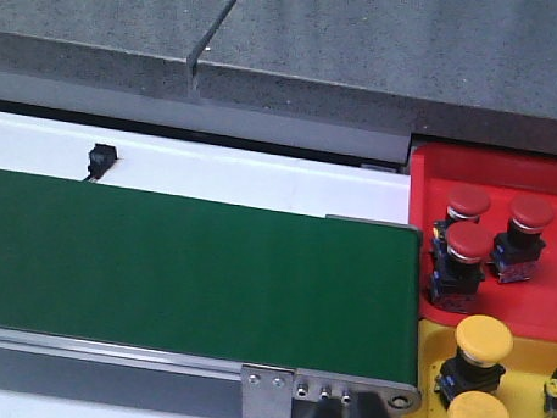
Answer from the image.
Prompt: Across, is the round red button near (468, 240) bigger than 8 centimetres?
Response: nope

